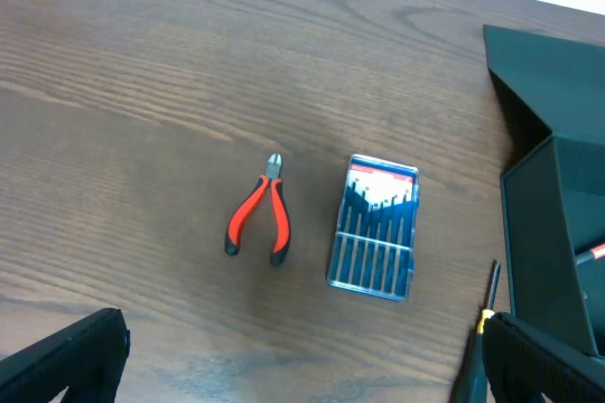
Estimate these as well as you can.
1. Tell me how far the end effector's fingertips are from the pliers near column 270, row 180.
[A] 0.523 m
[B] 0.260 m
[B] 0.260 m
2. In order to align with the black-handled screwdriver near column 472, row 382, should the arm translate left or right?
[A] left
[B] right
[B] right
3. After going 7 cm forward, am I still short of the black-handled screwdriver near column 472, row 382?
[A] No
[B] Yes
[B] Yes
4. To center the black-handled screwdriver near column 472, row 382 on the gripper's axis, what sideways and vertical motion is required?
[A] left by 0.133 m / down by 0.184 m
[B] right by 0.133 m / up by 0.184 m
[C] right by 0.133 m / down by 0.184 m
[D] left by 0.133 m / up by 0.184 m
[C] right by 0.133 m / down by 0.184 m
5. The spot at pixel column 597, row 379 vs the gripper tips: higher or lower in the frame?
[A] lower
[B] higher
[A] lower
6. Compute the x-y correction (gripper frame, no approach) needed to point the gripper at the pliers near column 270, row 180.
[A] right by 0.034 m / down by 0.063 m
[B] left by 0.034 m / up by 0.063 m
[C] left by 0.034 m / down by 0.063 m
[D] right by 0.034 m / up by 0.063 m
[C] left by 0.034 m / down by 0.063 m
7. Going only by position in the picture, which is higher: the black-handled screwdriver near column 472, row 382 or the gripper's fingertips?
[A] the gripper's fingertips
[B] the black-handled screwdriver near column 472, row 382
[A] the gripper's fingertips
